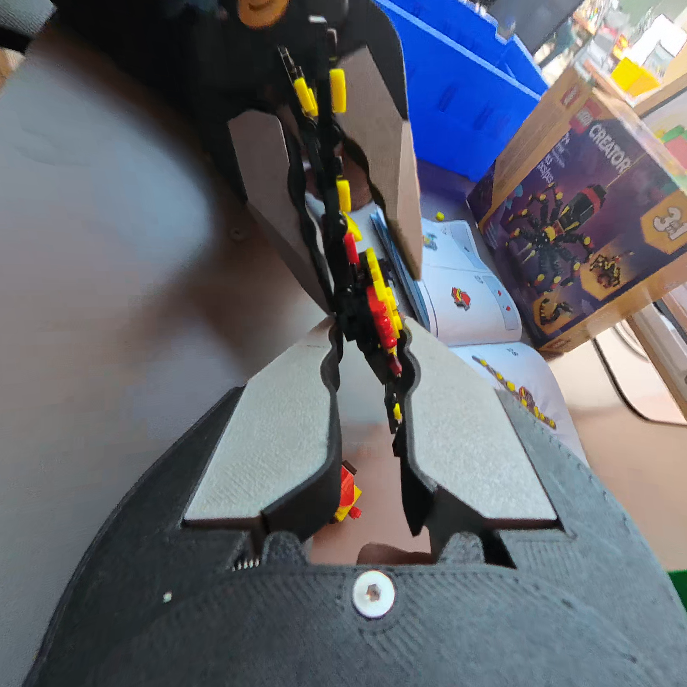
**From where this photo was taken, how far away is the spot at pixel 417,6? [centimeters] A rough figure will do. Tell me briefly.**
About 44 cm.

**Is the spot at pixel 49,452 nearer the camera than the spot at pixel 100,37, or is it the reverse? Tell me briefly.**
the spot at pixel 49,452

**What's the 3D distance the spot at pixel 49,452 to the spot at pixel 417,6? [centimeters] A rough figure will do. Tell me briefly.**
It's about 58 cm.

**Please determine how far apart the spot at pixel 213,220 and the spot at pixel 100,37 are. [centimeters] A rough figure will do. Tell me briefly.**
It comes to 16 cm.

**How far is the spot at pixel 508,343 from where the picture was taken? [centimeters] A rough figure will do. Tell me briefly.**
The spot at pixel 508,343 sits about 28 cm away.

